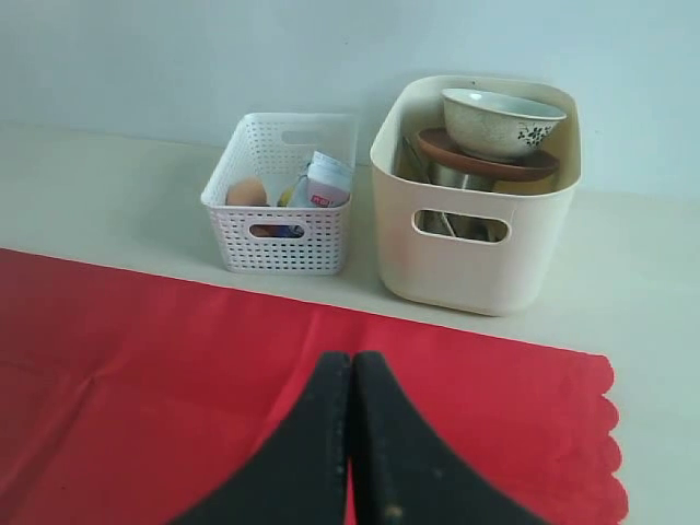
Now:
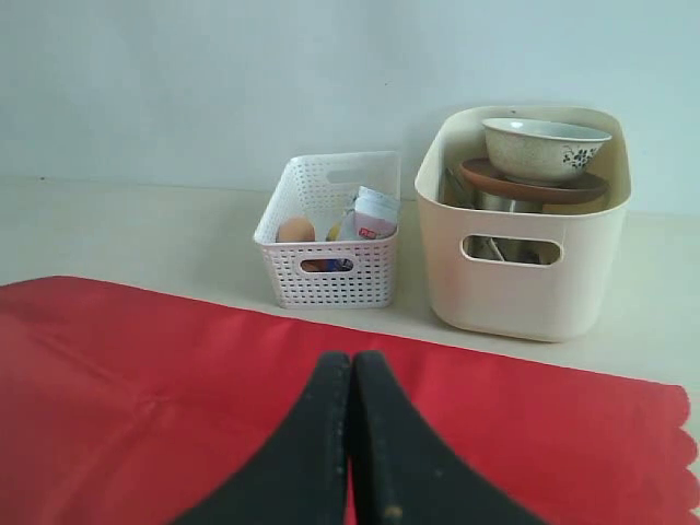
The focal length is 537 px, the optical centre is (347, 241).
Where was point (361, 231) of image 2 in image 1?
[313, 198]
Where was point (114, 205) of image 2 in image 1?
[51, 152]
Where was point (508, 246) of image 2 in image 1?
[458, 222]
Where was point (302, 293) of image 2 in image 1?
[250, 258]
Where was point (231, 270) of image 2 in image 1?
[177, 230]
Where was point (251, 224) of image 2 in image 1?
[197, 182]
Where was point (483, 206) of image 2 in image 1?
[438, 178]
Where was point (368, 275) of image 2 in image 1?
[318, 242]
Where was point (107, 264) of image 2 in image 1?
[43, 216]
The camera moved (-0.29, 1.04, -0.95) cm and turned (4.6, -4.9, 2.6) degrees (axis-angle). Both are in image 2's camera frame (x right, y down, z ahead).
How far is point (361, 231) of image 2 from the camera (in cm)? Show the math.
Match in image 1: (313, 198)
Lens distortion: small
Without the rotation = (313, 198) rotated by (-4.6, 4.9, -2.6) degrees = (358, 242)
Disparity in y = 242 - 231 = 11 px
Pixels from centre = 242 - 241 = 1 px
Depth = (focal length × move down - pixels from centre × move ahead) / disparity = (537 × 1.04 - 1 × (-0.95)) / 11 = (558.48 - (-0.95)) / 11 = 559.43 / 11 = 50.9 cm
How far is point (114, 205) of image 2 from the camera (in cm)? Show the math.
Match in image 1: (51, 152)
Lens distortion: small
Without the rotation = (51, 152) rotated by (-4.6, 4.9, -2.6) degrees = (108, 210)
Disparity in x = 108 - 114 = -6 px, too small to triangulate
Estimated depth ≈ 86.0 cm
